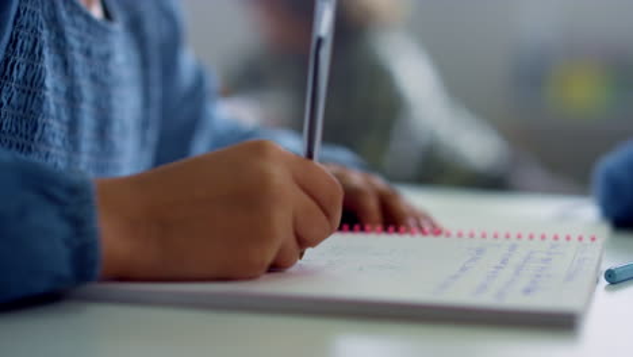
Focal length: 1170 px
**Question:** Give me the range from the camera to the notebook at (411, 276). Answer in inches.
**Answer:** The depth of the notebook at (411, 276) is 17.2 inches.

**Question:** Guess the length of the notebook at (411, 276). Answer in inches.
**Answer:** Judging from the image, the notebook at (411, 276) is about 7.7 inches long.

